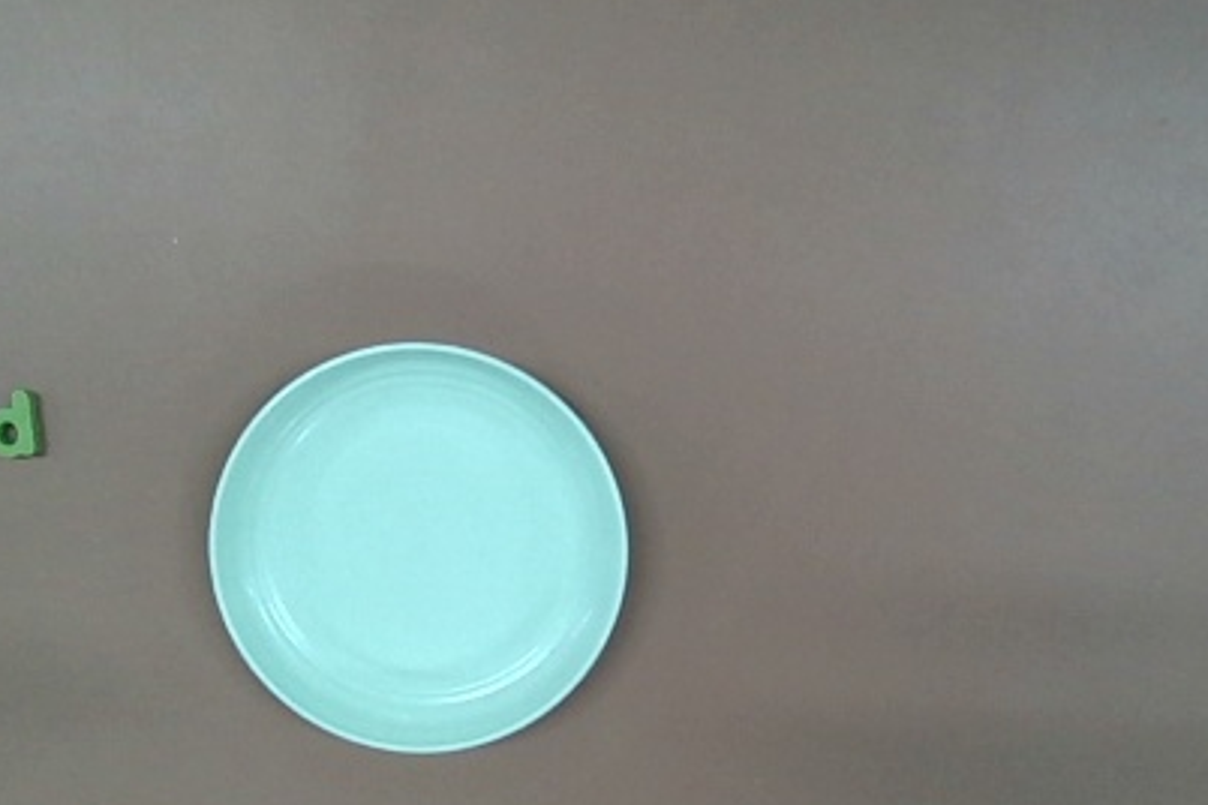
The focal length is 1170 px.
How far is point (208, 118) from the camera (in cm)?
55.0
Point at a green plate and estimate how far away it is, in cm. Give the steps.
Location: (419, 551)
Edges: (208, 548), (629, 548)
Apparent size = 629 - 208 = 421 px
Real size ≈ 20.1 cm
Distance from the camera = focal length * real size / apparent size = 1170 * 20.1 / 421 = 55.9 cm
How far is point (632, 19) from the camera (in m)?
0.54
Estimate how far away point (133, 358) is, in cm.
56.6
